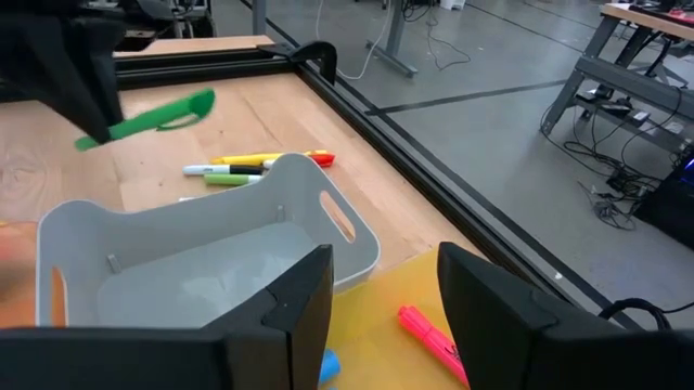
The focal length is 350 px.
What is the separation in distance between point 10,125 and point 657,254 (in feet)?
7.647

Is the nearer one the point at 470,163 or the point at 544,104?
the point at 470,163

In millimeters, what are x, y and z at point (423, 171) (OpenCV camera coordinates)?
(91, -31, 427)

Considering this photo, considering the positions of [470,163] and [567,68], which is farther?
[567,68]

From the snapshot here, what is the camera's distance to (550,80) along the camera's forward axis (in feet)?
10.605

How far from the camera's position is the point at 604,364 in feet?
0.146

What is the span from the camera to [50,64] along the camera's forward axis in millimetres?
216

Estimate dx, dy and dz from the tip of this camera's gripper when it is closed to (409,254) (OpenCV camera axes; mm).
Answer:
(50, 37, 239)

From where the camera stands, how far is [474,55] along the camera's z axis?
3461 millimetres

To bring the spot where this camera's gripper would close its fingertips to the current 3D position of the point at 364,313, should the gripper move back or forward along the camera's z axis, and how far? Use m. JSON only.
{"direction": "forward", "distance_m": 0.152}

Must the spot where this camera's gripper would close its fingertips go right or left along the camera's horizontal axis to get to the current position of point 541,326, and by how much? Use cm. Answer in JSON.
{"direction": "right", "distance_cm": 2.2}

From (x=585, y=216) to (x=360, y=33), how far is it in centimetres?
263.9

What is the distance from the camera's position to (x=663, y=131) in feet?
6.870

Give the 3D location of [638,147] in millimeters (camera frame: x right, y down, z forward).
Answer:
(2000, -343, 2401)

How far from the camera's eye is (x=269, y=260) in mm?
315

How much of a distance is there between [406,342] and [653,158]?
286.7 cm

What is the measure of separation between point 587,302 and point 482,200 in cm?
63.5

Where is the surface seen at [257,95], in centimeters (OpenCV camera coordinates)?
(-14.1, -15.7, 54.2)

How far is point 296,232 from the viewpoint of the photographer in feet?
1.122

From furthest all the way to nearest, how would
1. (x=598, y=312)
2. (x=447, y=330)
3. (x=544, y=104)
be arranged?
1. (x=544, y=104)
2. (x=598, y=312)
3. (x=447, y=330)

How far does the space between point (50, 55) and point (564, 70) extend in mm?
4183

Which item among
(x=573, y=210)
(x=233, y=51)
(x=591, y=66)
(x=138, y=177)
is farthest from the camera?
(x=591, y=66)

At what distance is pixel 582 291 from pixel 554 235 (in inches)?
12.57

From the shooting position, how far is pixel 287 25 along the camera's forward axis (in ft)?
10.988

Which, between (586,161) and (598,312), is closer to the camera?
(598,312)

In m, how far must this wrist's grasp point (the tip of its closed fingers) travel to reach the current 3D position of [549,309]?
0.052

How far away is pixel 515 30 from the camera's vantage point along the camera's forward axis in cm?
425.8
